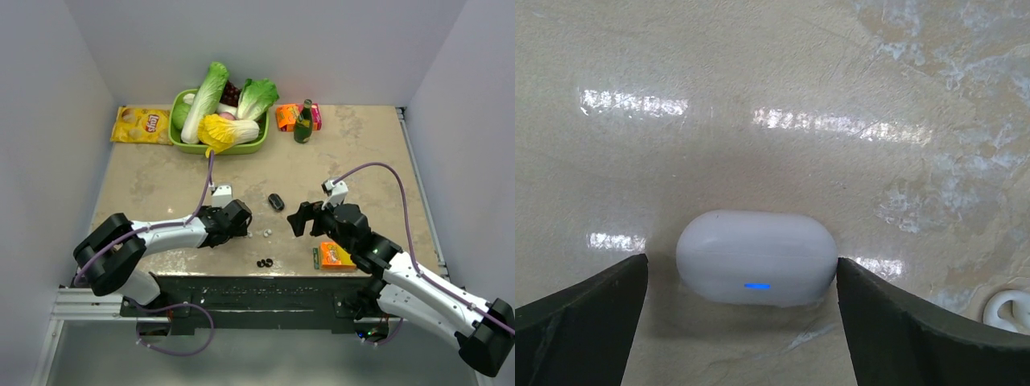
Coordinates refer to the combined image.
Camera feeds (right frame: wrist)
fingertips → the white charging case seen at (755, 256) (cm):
1.9
